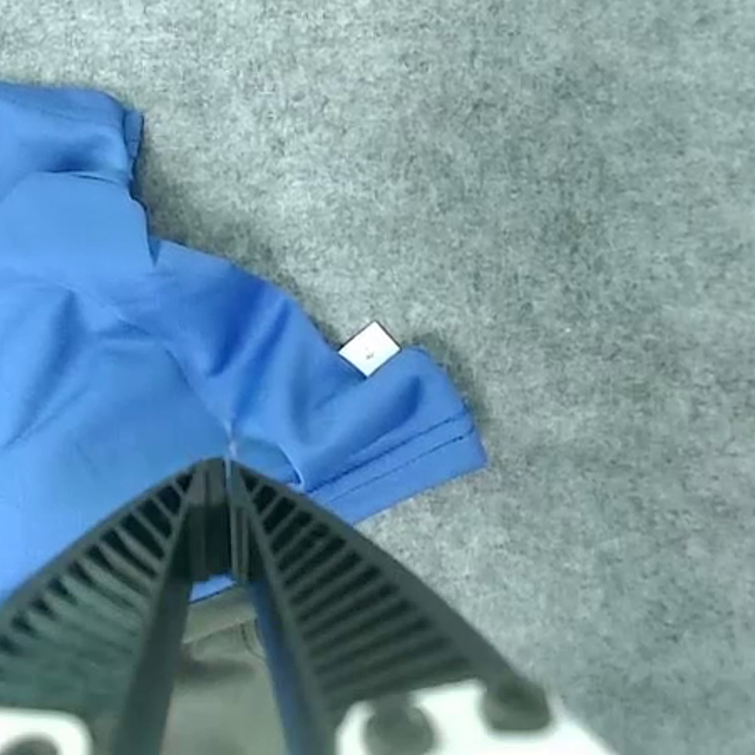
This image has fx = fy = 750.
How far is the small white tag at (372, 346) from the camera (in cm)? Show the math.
Real span ≈ 1.6 cm
Edge pixels: (353, 366), (387, 331)
Apparent span = sqrt((387 - 353)^2 + (366 - 331)^2) = 49 px
Distance from the camera = focal length * real span / apparent span = 750 * 1.6 / 49 = 24.5 cm
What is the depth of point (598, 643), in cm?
25.4
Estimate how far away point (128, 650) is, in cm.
8.8
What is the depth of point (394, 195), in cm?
25.4
